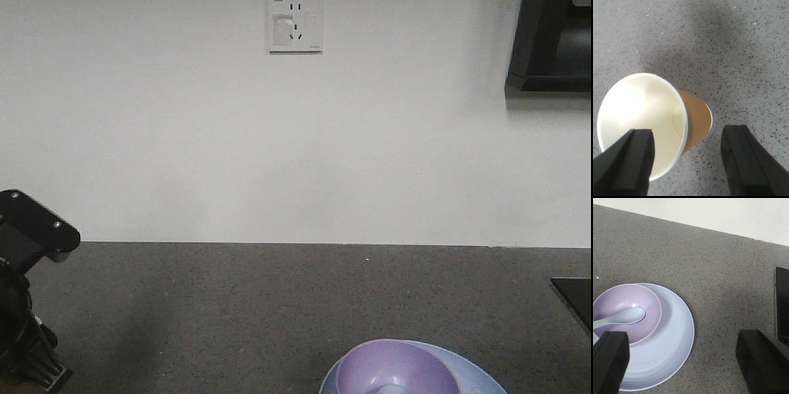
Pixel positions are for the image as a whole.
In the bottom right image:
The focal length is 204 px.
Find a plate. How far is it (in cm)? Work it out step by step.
Location: (671, 355)
Endpoints: (652, 387), (669, 289)
Apparent span = √((669 - 652)² + (387 - 289)²) = 99 px
Actual span ≈ 19.7 cm
Depth = focal length · actual span / apparent span = 204 · 19.7 / 99 = 40.6 cm
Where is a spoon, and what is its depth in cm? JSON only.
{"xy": [609, 322], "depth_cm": 37.9}
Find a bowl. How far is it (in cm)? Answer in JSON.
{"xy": [622, 299], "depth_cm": 43.2}
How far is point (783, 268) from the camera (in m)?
0.559
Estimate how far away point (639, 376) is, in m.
0.365
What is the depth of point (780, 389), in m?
0.074
